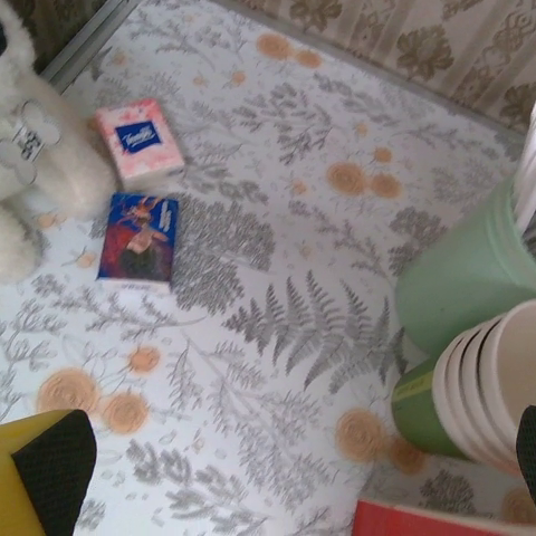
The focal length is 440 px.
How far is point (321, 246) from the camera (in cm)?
39.6
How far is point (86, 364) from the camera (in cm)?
31.3
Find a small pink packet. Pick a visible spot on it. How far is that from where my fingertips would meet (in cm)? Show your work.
Where the fingertips would meet: pixel (304, 427), depth ≈ 9.4 cm
Small pink packet: pixel (134, 128), depth ≈ 36.7 cm
Forward = object depth - fingertip depth = 36.7 - 9.4 = 27.3 cm
Right of the fingertips ≈ -13.9 cm
Down from the fingertips ≈ -15.3 cm
Straight-line distance = √(forward² + right² + down²) = √(27.3² + (-13.9)² + (-15.3)²) = 34.2 cm
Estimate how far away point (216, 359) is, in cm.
33.6
